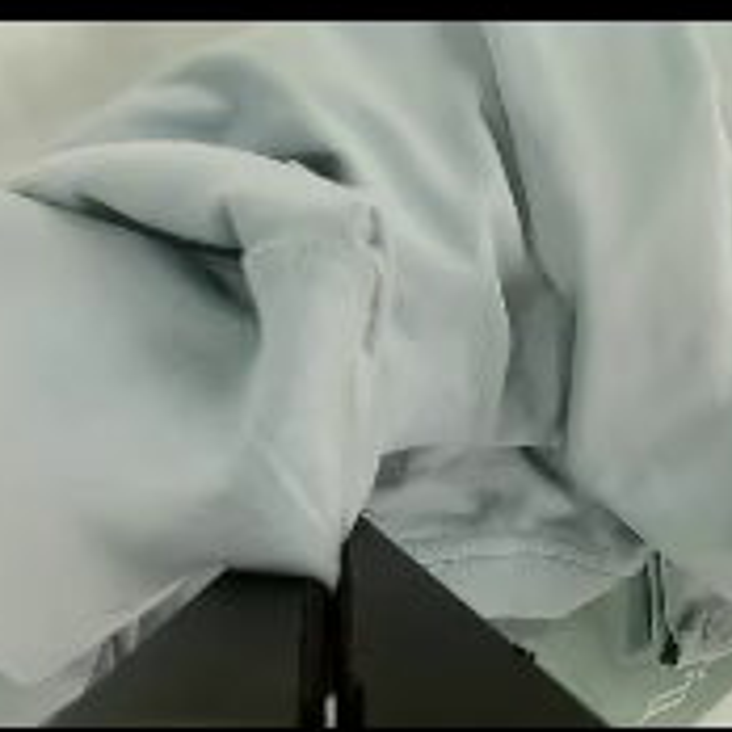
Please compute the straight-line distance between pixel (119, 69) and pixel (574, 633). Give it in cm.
24.4 cm
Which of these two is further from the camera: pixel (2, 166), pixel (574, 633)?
pixel (574, 633)
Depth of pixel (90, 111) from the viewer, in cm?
26.2 cm
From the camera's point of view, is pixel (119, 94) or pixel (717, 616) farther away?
pixel (717, 616)
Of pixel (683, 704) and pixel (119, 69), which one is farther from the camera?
pixel (683, 704)
